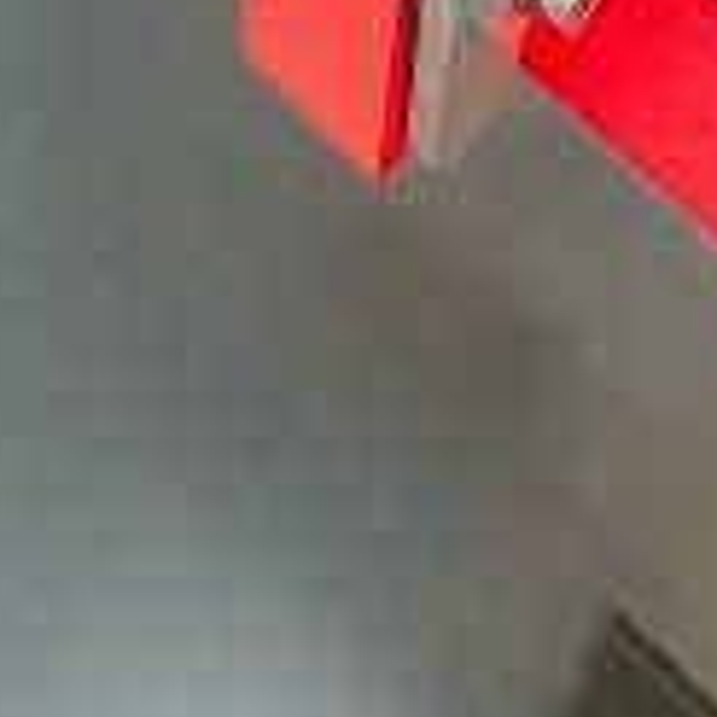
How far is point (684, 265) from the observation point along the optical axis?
244 mm

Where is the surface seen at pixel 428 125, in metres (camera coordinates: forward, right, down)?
(0.134, 0.010, -0.026)

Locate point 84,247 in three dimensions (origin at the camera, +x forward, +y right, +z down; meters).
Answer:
(0.248, -0.076, -0.023)

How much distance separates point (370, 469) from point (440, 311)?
3.8cm

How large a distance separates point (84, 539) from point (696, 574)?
0.140 meters

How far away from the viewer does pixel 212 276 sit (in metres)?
0.244

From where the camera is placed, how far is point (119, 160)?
25.9cm

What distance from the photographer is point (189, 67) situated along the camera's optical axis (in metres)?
0.273

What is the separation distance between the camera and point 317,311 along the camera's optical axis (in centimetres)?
24.0

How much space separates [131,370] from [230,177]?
51 millimetres

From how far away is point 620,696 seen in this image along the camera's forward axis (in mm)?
171

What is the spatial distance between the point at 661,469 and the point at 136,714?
0.416 feet

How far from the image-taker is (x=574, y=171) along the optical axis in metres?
0.255

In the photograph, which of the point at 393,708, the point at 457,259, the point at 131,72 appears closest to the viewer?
the point at 393,708

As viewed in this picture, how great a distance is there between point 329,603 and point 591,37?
0.369 ft

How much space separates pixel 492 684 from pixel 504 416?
48mm

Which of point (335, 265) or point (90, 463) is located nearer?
point (90, 463)

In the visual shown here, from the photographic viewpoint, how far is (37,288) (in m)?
0.244

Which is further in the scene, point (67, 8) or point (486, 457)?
point (67, 8)

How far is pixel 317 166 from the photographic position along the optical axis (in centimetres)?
25.8

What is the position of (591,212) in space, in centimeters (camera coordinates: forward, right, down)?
(25.0, 6.3, -3.0)

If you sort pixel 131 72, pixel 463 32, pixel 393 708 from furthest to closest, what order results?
pixel 131 72 → pixel 393 708 → pixel 463 32

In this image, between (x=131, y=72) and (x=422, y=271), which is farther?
(x=131, y=72)
